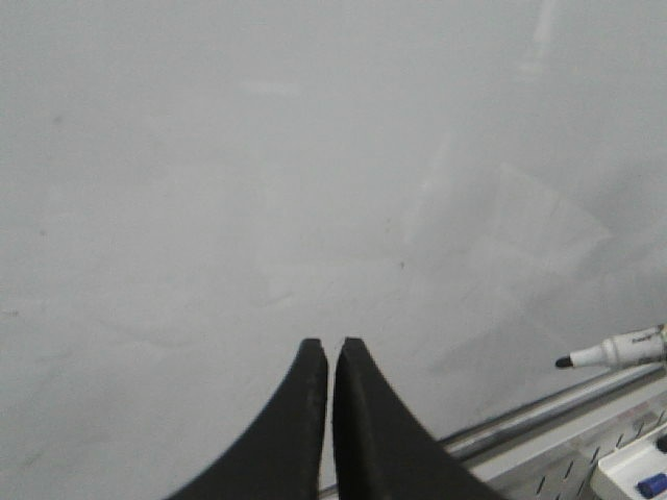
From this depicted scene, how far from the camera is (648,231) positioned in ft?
1.178

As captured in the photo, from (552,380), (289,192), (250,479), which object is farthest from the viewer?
(552,380)

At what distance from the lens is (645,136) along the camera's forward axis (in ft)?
1.022

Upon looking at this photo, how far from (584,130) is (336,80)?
159 millimetres

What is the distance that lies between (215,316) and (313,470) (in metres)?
0.144

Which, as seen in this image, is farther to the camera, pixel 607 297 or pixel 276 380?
pixel 607 297

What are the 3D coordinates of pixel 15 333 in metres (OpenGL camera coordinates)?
(-0.103, -0.034, -0.168)

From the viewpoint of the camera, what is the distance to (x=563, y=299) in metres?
0.336

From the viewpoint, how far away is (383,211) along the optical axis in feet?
0.748

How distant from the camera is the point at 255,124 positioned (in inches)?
7.23

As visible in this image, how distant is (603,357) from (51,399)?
0.223 meters

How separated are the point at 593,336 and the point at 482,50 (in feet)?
0.835

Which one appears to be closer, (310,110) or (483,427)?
(310,110)

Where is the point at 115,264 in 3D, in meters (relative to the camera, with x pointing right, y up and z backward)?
(-0.075, -0.012, -0.176)

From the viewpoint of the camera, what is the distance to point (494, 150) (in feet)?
0.818

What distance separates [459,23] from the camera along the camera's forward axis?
0.693 feet

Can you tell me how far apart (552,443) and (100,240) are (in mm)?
385

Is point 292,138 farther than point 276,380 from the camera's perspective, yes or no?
No

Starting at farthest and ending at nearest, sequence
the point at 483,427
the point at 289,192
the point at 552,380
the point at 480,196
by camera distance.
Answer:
the point at 552,380 > the point at 483,427 > the point at 480,196 > the point at 289,192

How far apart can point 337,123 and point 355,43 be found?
30 mm

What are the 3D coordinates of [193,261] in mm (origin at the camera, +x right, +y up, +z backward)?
(-52, -12, -190)

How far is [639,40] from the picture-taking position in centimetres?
27.3

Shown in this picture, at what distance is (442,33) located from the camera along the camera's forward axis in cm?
20.9
